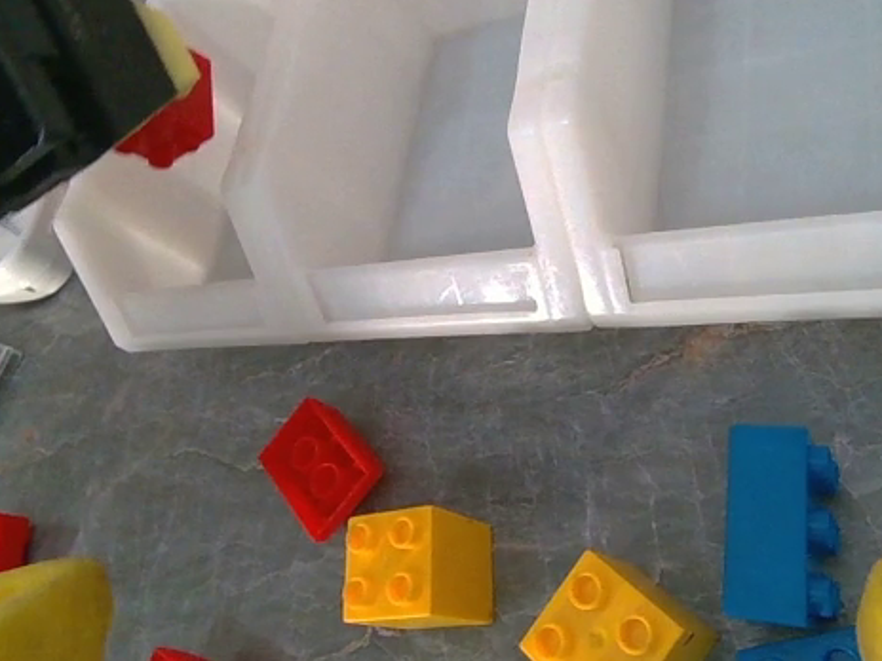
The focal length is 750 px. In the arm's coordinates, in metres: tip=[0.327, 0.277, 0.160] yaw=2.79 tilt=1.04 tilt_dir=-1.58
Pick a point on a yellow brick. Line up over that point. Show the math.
Yellow brick: at (618, 646)
Where the gripper would land: (730, 653)
Offset right in the image ≈ -0.022 m
Offset up in the image ≈ 0.001 m
Image right, in the arm's axes = (cos(yaw), sin(yaw)) = (cos(2.79), sin(2.79)) = (-0.939, 0.344)
Image up, in the arm's axes = (-sin(yaw), cos(yaw)) = (-0.344, -0.939)
Move = offset right × image right + offset up × image up = -0.022 × (-0.939, 0.344) + 0.001 × (-0.344, -0.939) = (0.020, -0.009) m
Target = tip + move = (0.327, 0.277) + (0.020, -0.009) = (0.347, 0.268) m
Distance to move = √(0.020² + (-0.009)²) = 0.022 m
Already lined up (within 0.02 m)? 0.022 ≥ 0.02, so no
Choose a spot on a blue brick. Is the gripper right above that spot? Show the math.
Blue brick: at (778, 527)
Where the gripper would land: (730, 653)
Offset right in the image ≈ 0.019 m
Offset up in the image ≈ 0.027 m
Image right, in the arm's axes = (cos(yaw), sin(yaw)) = (cos(2.79), sin(2.79)) = (-0.939, 0.344)
Image up, in the arm's axes = (-sin(yaw), cos(yaw)) = (-0.344, -0.939)
Move = offset right × image right + offset up × image up = 0.019 × (-0.939, 0.344) + 0.027 × (-0.344, -0.939) = (-0.027, -0.019) m
Target = tip + move = (0.327, 0.277) + (-0.027, -0.019) = (0.300, 0.258) m
Distance to move = √((-0.027)² + (-0.019)²) = 0.033 m
Lined up (within 0.02 m)? 0.033 ≥ 0.02, so no
